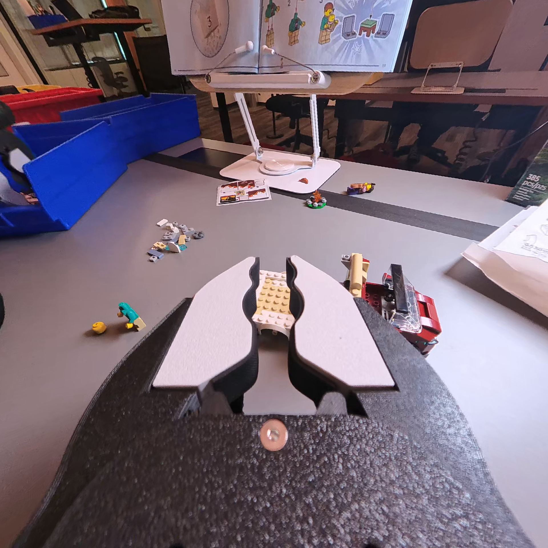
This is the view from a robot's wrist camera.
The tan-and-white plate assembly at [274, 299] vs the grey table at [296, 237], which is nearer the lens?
the tan-and-white plate assembly
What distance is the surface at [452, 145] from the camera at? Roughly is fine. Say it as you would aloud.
two hundred thirty-nine centimetres
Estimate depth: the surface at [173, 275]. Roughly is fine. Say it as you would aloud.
twenty-nine centimetres
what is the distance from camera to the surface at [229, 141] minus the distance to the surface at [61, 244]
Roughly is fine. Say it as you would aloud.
two hundred five centimetres
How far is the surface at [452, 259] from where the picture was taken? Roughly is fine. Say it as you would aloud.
twenty-eight centimetres
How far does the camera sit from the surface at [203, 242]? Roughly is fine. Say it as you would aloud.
thirty-three centimetres
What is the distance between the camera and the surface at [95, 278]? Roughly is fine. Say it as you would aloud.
twenty-nine centimetres
